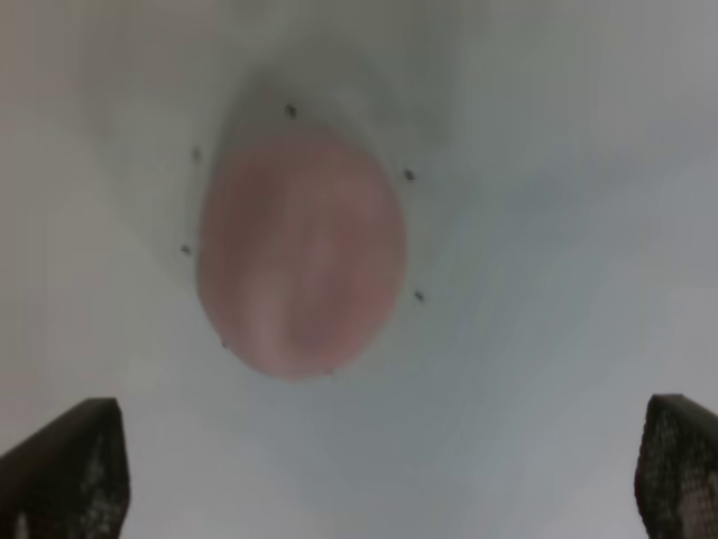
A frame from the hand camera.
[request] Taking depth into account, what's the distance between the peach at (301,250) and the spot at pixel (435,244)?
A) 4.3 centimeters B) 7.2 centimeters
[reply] A
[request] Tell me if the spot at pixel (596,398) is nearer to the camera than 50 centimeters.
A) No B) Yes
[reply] B
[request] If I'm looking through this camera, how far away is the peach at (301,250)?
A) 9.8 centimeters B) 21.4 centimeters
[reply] B
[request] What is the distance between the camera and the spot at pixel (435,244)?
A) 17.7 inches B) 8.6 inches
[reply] B
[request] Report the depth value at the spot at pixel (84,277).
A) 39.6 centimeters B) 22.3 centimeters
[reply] B
